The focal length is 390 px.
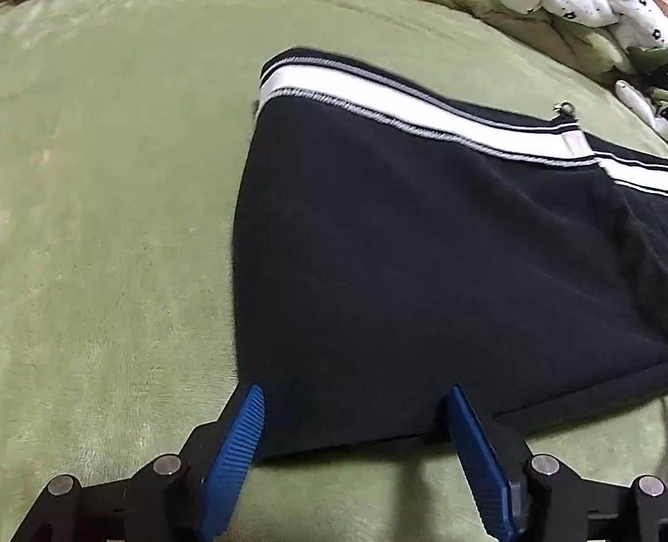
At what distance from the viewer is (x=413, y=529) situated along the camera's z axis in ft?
0.38

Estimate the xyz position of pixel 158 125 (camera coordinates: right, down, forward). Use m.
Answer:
(-0.113, -0.094, 0.217)

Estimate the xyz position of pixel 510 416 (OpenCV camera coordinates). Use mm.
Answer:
(69, 57, 133)

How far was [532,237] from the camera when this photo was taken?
7.77 inches

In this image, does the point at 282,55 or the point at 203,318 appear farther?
the point at 282,55

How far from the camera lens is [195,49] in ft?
0.97

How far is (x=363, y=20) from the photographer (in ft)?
1.40

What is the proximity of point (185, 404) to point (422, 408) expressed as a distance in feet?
0.28

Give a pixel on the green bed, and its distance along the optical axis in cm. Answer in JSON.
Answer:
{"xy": [48, 232], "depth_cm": 15.4}

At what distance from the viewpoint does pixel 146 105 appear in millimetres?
229

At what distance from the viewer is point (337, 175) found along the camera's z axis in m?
0.18

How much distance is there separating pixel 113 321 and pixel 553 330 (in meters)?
0.19

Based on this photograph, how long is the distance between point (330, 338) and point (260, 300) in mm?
31

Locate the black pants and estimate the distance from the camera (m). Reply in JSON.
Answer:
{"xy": [424, 245], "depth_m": 0.176}

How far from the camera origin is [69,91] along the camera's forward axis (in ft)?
0.77

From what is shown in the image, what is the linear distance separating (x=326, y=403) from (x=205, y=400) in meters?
0.04

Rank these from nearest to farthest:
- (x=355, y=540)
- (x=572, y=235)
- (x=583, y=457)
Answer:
(x=355, y=540) < (x=583, y=457) < (x=572, y=235)

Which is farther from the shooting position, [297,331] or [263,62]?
[263,62]

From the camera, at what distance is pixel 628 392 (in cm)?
14.8
